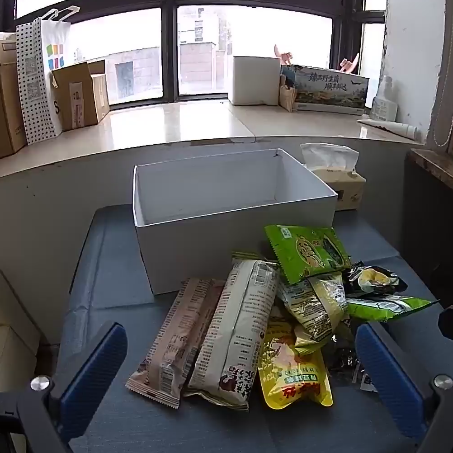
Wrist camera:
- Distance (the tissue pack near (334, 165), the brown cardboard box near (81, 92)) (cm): 75
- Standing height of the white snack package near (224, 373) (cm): 8
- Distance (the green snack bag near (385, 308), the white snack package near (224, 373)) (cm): 18
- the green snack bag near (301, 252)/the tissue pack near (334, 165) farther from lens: tissue pack
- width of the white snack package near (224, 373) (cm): 6
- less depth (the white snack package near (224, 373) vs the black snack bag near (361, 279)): white snack package
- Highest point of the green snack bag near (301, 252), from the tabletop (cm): 10
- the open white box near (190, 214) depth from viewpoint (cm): 55
